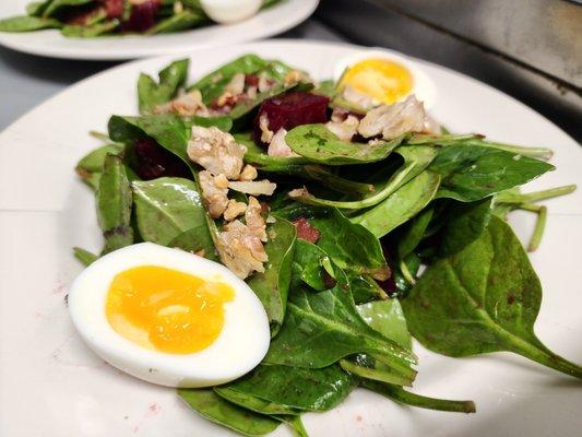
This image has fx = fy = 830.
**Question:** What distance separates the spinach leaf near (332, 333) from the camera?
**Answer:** Approximately 23.8 cm.

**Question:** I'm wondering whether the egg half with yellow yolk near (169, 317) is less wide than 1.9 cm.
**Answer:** Nope.

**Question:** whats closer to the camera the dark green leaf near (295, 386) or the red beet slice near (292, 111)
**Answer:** The dark green leaf.

